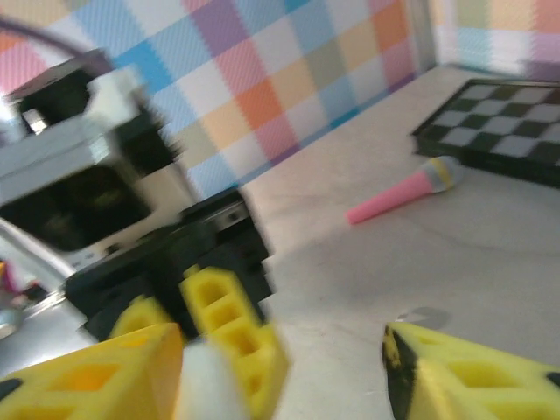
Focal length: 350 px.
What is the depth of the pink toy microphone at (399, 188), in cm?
50.0
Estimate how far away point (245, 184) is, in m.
0.845
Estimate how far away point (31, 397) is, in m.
0.058
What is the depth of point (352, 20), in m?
0.744
